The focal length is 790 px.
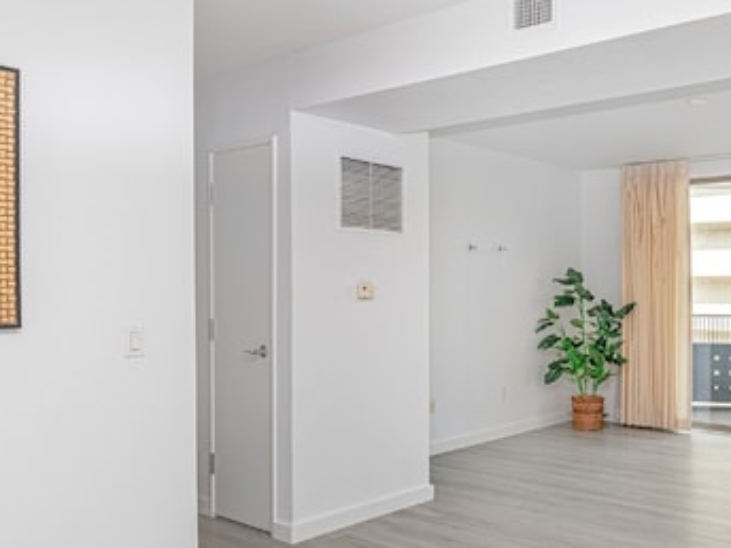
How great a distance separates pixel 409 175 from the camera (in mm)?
4901

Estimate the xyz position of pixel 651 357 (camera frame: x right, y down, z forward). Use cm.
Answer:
(270, 79, 719)

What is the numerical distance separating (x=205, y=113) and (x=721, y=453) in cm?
458

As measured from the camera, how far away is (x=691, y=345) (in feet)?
23.2

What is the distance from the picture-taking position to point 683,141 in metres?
6.16

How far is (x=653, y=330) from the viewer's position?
23.6ft

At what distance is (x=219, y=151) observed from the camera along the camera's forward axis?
481cm

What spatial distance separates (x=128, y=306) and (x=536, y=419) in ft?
17.0

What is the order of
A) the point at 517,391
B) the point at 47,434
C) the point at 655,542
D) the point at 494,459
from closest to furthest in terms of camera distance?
the point at 47,434 → the point at 655,542 → the point at 494,459 → the point at 517,391

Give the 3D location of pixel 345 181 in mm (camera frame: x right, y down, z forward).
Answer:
(-97, -514, 4559)

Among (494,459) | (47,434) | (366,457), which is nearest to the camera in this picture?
(47,434)

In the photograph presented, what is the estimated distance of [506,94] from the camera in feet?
12.4

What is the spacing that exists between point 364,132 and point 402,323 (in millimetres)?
1158

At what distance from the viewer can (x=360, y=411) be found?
462 centimetres

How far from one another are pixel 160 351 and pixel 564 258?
5.51 metres

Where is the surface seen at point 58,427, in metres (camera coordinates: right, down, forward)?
(-1.02, 0.53, 2.86)

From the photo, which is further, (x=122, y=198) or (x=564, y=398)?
(x=564, y=398)

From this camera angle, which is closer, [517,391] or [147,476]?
[147,476]

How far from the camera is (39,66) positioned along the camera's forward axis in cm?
287

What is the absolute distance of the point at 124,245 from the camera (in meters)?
3.05

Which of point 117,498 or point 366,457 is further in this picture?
point 366,457

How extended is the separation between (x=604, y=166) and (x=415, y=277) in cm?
355

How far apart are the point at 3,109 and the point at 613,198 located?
6190 millimetres
